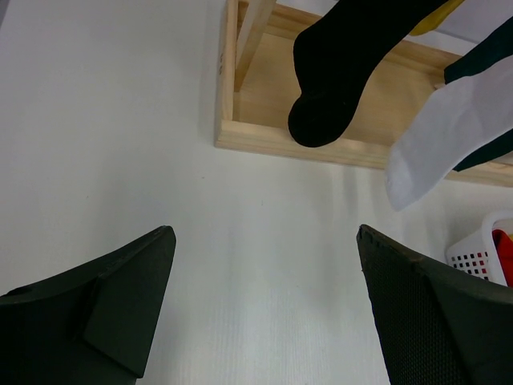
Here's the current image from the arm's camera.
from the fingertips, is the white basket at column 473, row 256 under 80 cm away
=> Yes
